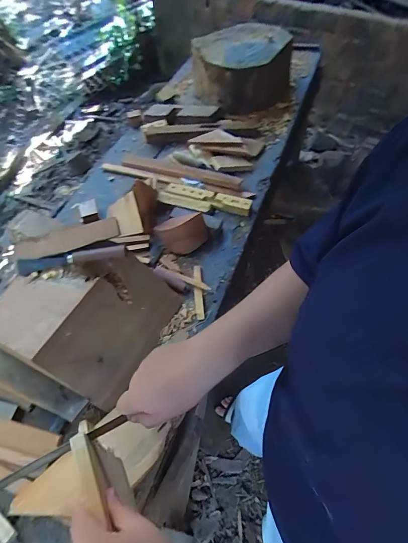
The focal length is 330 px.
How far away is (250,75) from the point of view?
1.227m

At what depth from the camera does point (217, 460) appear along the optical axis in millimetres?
1185

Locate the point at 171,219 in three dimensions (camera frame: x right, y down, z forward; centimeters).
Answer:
(-9.6, -15.2, 98.0)

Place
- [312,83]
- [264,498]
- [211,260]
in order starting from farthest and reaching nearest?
[312,83], [264,498], [211,260]

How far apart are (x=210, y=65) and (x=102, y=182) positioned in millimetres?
576

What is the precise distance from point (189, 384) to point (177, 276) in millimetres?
559

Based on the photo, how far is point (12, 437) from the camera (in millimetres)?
689

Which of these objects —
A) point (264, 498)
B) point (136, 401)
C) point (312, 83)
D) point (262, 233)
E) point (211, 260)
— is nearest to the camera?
point (136, 401)

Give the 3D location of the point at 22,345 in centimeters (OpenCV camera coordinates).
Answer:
(-35.7, 14.5, 65.9)

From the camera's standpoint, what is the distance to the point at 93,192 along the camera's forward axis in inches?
45.59

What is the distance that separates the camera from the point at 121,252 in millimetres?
747

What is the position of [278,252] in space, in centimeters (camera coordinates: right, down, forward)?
(38.5, -10.0, 172.9)

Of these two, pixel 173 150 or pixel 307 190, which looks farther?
pixel 307 190

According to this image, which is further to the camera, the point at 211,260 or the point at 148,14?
the point at 148,14

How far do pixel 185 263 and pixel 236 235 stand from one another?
18.3cm

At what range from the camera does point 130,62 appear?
241.2 cm

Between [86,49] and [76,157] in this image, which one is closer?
[76,157]

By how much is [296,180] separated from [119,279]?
4.345ft

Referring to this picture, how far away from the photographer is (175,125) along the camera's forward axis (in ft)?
4.225

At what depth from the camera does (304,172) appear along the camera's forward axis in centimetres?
186.9

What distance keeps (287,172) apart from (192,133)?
75.7 centimetres

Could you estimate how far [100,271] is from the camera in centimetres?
78.5

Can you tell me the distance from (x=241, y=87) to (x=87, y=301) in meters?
1.010
